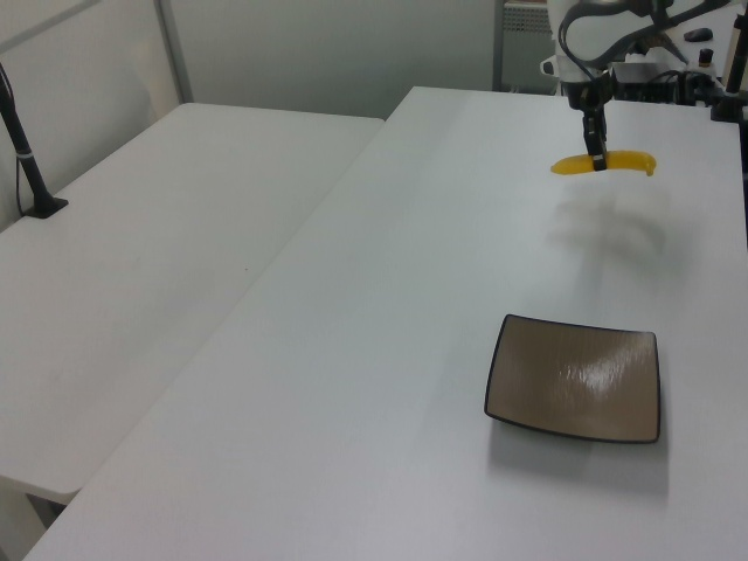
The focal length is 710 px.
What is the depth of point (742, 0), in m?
0.952
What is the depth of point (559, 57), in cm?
122.2
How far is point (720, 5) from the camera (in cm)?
95.1
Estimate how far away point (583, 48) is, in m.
1.074
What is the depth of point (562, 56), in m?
1.211
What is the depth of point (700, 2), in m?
0.957
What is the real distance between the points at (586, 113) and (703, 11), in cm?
30.7
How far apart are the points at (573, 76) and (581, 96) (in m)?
0.040
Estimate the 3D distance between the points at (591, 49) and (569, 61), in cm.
13.9
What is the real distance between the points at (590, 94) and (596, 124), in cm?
5.6
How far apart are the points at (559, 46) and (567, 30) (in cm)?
12.9
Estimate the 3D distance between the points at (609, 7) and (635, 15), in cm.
4.1
